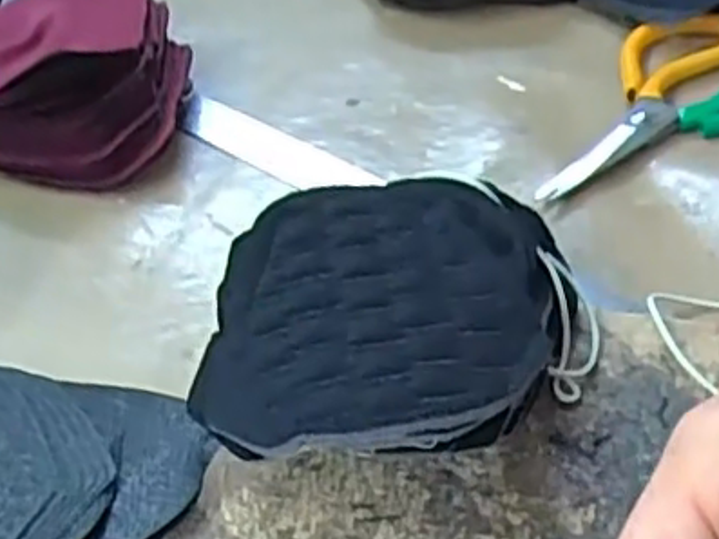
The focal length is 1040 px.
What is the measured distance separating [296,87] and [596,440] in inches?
9.79

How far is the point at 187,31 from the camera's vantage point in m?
0.527

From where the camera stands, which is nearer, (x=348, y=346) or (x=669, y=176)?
(x=348, y=346)

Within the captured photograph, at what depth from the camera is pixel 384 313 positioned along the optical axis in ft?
1.001

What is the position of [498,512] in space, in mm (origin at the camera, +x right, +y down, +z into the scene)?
(40, 70, 298)

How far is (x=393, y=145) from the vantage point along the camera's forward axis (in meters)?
0.467

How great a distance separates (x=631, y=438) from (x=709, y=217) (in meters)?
0.146

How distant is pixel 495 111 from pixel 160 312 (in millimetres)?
189

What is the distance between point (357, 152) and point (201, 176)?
7.1 cm

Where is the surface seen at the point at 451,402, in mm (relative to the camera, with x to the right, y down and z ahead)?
(25, 36, 280)

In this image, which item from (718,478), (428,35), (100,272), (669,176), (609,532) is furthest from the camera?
(428,35)

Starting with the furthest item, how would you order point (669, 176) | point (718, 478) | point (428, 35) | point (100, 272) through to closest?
point (428, 35), point (669, 176), point (100, 272), point (718, 478)

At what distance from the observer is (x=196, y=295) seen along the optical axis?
39.2 centimetres

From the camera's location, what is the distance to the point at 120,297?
0.391 metres

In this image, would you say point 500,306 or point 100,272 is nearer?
point 500,306

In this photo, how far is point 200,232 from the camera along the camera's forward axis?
41.6 cm

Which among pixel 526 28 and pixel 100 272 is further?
pixel 526 28

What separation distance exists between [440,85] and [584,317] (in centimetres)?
18.0

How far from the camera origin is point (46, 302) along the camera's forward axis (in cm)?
38.4

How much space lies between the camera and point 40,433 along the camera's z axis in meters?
0.305

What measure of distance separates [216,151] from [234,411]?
18.9 centimetres

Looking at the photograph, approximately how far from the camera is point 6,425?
12.07 inches

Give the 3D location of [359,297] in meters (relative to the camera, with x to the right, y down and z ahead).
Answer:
(0.000, 0.008, 0.311)
